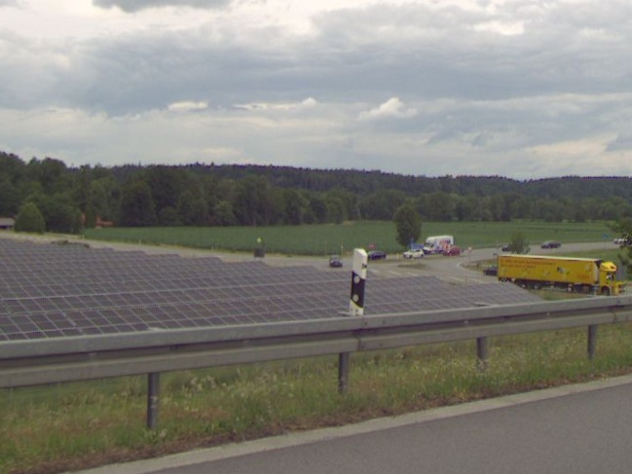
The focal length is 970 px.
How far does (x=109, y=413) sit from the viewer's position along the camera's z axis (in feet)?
153

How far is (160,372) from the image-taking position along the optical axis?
7.51 metres

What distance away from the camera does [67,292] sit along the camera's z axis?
7958cm

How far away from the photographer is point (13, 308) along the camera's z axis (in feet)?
219

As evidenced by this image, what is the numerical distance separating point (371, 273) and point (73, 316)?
5438 cm

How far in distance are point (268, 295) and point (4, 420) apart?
95.6ft

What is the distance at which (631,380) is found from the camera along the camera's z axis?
9.35 m

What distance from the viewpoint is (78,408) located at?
47.6m

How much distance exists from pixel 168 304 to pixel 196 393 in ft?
47.2

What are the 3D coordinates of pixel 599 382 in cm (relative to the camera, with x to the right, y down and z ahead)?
(271, 134, 925)

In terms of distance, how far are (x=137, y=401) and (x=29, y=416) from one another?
20.1ft

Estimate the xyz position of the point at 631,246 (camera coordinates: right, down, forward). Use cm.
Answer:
(963, 29, 2951)

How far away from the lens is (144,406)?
4838cm

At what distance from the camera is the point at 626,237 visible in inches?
1088

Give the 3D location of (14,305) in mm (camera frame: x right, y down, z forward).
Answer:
(-21046, 4576, 67370)

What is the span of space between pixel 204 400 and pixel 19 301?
2352cm

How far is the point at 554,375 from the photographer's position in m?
9.39
